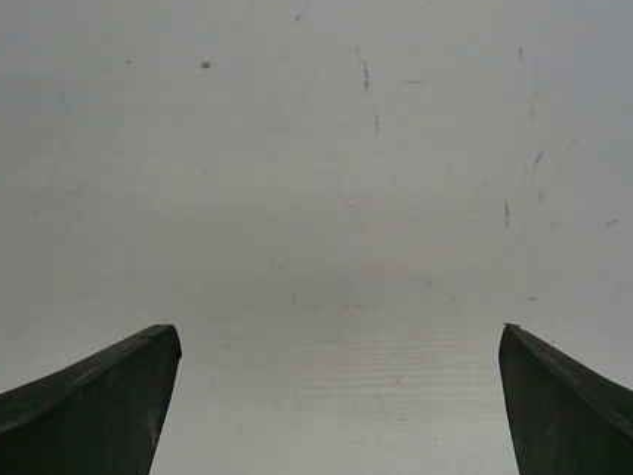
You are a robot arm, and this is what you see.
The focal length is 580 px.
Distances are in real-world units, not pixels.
How far do you reckon the spot at pixel (x=624, y=392) is from the spot at pixel (x=284, y=422)?
The direct distance between the spot at pixel (x=624, y=392) and the spot at pixel (x=284, y=422) works out to 10 inches.

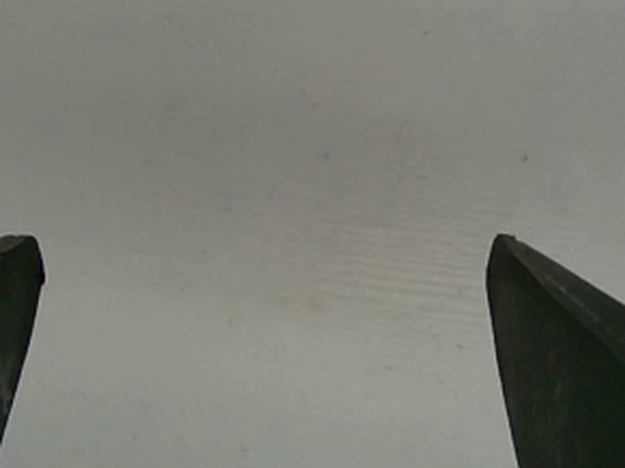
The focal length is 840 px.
How far do you reckon the spot at pixel (x=213, y=400) is from the spot at pixel (x=33, y=56)?
The direct distance between the spot at pixel (x=213, y=400) and the spot at pixel (x=33, y=56) works out to 7 inches.

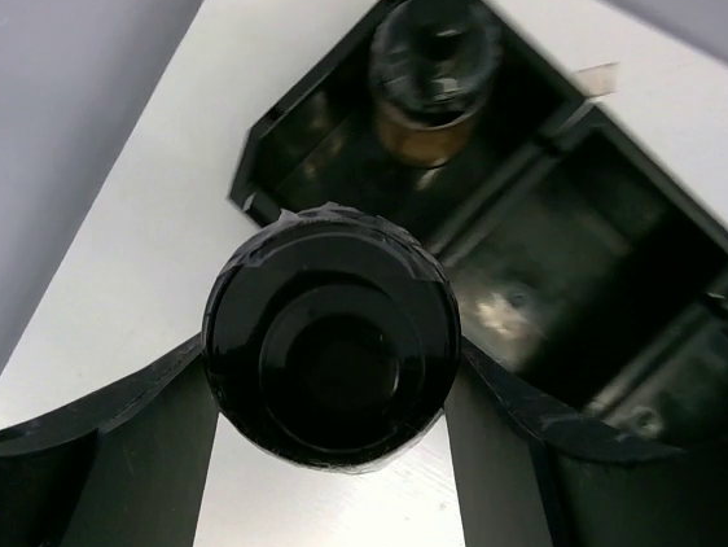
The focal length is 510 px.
How far do you reckon the black compartmented tray at (x=621, y=270) is from the brown jar at (x=433, y=82)?
The direct distance between the black compartmented tray at (x=621, y=270) and the brown jar at (x=433, y=82) works out to 8 inches.

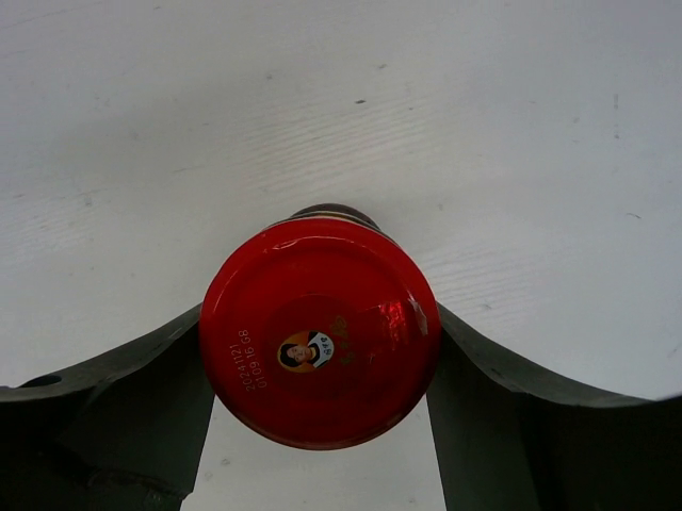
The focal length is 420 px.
How far do you reckon the spot at pixel (x=18, y=37) is from the red lid at (x=320, y=331)?
The direct distance between the spot at pixel (x=18, y=37) and the red lid at (x=320, y=331) works out to 10 inches.

